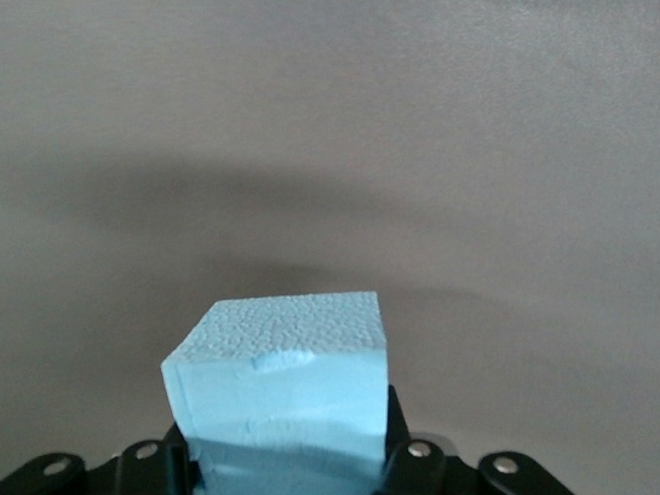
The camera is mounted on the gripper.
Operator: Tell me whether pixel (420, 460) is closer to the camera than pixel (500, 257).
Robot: Yes.
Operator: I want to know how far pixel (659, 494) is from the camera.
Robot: 10 inches.
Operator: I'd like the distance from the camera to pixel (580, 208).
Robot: 9 inches.
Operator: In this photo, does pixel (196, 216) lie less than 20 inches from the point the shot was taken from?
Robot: Yes.
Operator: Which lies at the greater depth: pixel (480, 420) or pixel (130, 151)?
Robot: Pixel (480, 420).
